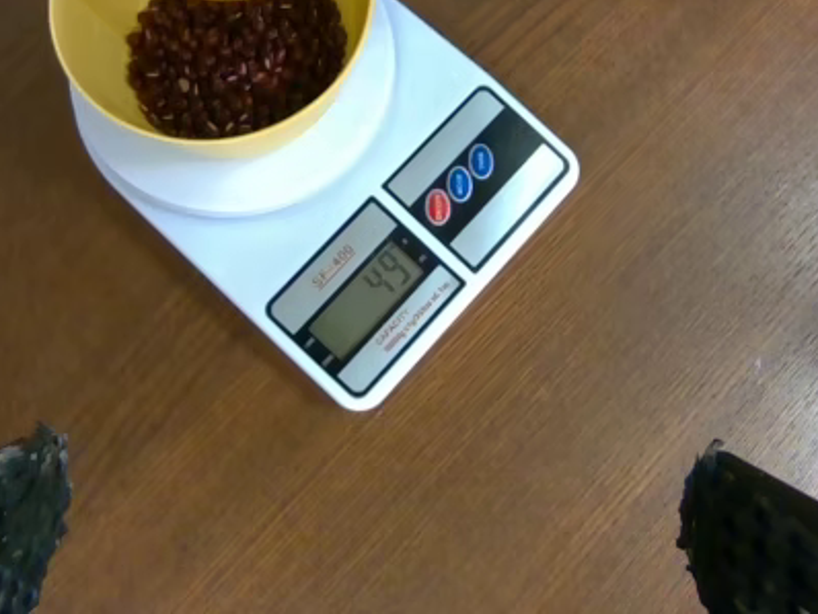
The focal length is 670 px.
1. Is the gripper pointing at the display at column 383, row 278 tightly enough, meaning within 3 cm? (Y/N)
N.
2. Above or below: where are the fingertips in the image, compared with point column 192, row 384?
Below.
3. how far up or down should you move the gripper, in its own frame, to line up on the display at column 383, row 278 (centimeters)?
6.6 cm down.
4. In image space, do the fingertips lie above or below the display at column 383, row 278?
Below.
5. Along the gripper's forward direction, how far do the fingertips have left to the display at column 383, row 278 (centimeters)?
18.1 cm.
